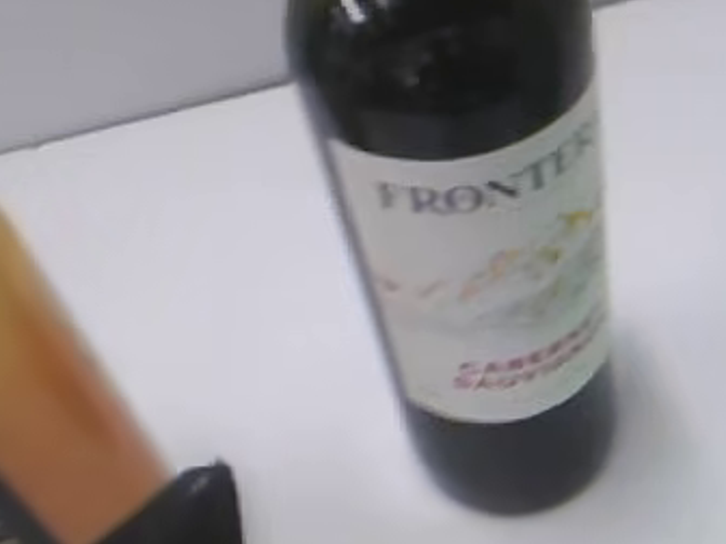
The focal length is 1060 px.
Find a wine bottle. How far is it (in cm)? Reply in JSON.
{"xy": [437, 11], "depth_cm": 17.8}
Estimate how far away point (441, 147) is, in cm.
19.0
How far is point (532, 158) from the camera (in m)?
0.20
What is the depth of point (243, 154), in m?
0.40
